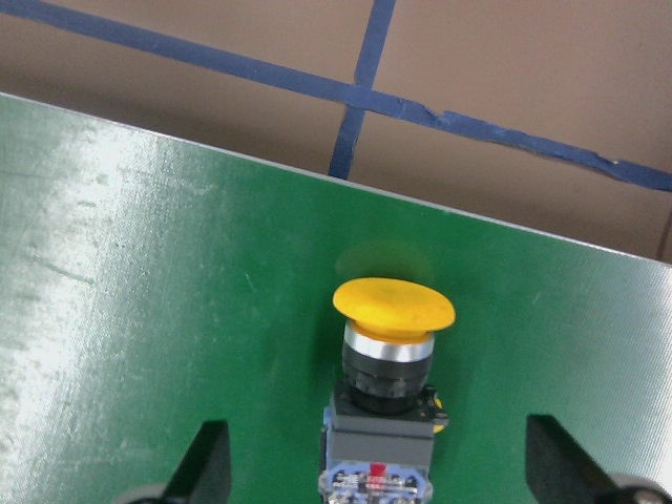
What's the distance between the gripper's fingertips and the yellow-capped button at column 393, row 310? (in cm) Roughly is fine. Reply in plain English. -> 4 cm in a straight line.
